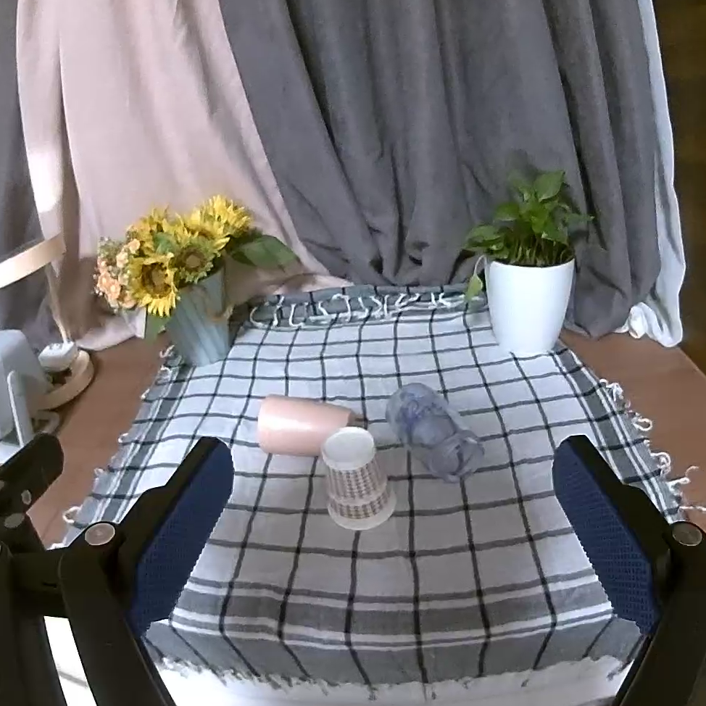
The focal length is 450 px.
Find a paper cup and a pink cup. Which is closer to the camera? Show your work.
Paper cup: at (357, 478), depth ≈ 39.9 cm
Pink cup: at (299, 427), depth ≈ 49.9 cm
Comparison: 39.9 < 49.9
Closer to the camera: paper cup
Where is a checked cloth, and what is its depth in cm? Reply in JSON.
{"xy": [386, 568], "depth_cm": 37.9}
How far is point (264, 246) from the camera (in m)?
0.740
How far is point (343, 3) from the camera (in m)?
0.576
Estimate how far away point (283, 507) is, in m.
0.456
